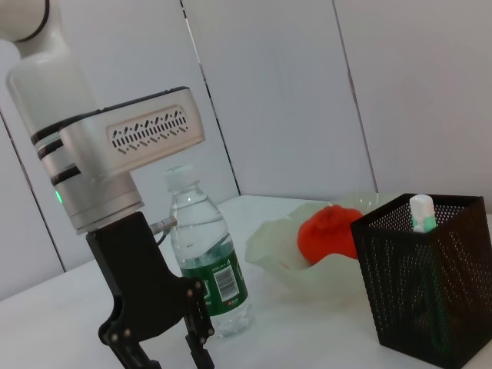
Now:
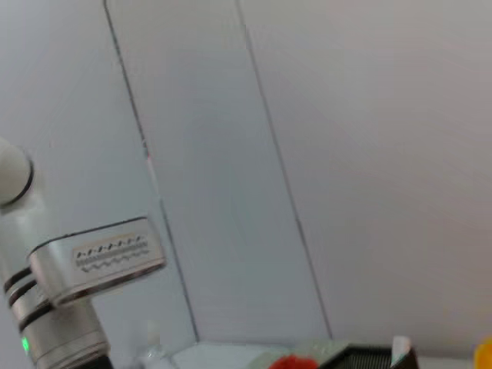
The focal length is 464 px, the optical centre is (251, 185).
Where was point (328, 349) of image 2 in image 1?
[375, 201]
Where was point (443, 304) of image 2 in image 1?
out of view
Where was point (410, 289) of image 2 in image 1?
[474, 141]
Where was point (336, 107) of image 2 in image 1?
out of view
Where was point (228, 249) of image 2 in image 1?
[272, 100]
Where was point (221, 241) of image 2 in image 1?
[264, 92]
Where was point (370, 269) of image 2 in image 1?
[430, 119]
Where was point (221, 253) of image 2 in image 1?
[264, 105]
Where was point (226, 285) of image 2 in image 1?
[269, 139]
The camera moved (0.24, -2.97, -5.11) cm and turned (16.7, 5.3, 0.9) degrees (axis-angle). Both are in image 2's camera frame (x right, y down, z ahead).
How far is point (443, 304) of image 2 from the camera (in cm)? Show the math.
Match in image 1: out of view, so can't triangulate
Estimated depth ≈ 61.2 cm
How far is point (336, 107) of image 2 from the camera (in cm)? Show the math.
Match in image 1: out of view, so can't triangulate
Estimated depth ≈ 69.0 cm
